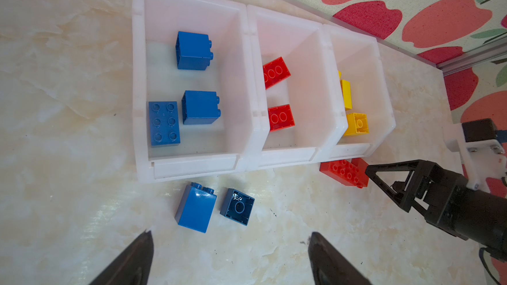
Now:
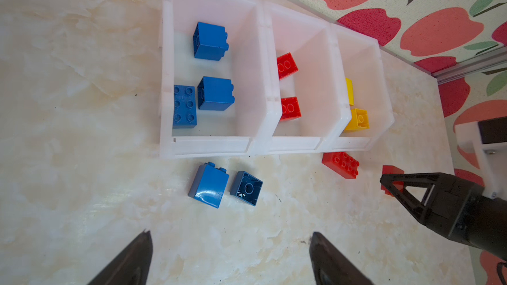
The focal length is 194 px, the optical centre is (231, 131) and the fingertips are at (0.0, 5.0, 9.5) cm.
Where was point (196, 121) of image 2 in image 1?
[179, 139]
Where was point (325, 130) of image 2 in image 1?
[321, 140]
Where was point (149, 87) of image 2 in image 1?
[128, 105]
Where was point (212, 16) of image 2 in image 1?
[193, 24]
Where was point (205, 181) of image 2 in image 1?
[190, 204]
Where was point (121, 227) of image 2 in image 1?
[103, 258]
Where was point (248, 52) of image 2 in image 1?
[234, 60]
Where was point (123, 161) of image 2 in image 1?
[103, 187]
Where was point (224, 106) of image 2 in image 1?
[211, 120]
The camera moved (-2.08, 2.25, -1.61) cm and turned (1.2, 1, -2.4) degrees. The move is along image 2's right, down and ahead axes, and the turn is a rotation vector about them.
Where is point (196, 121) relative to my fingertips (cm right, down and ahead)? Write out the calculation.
Same point in image 1: (179, 139)
Lens distortion: small
Corrected for the turn = (179, 139) rotated by (-1.2, -1, 2.4) degrees = (175, 141)
Parallax in x = 175 - 196 = -21 px
Pixels from centre = 175 - 231 = -56 px
Depth = (focal length · move right - pixels from centre · move ahead) / parallax = (194 · (-2.08) - (-56) · (-1.61)) / (-21) = (-403.52 - 90.16) / (-21) = -493.68 / (-21) = 23.5 cm
Right of the camera = (x - centre x) · depth / focal length = (196 - 231) · 23.5 / 194 = -4.2 cm
Down from the camera = (y - centre y) · depth / focal length = (121 - 131) · 23.5 / 194 = -1.2 cm
Offset = (right, down, depth) - fingertips = (-4.2, -1.2, 23.5) - (0.0, 5.0, 9.5) = (-4.2, -6.2, 14.0) cm
Is that point where the fingertips would close? no
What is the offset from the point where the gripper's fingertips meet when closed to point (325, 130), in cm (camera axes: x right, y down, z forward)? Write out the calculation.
Same point in image 1: (321, 140)
Lens distortion: small, but non-square pixels can throw off triangulation
Estimated depth ≈ 28.2 cm
Right of the camera = (x - centre x) · depth / focal length = (325 - 231) · 28.2 / 194 = 13.7 cm
Down from the camera = (y - centre y) · depth / focal length = (130 - 131) · 28.2 / 194 = -0.1 cm
Offset = (right, down, depth) - fingertips = (13.7, -0.1, 28.2) - (0.0, 5.0, 9.5) = (13.7, -5.1, 18.7) cm
Is that point where the fingertips would close? no
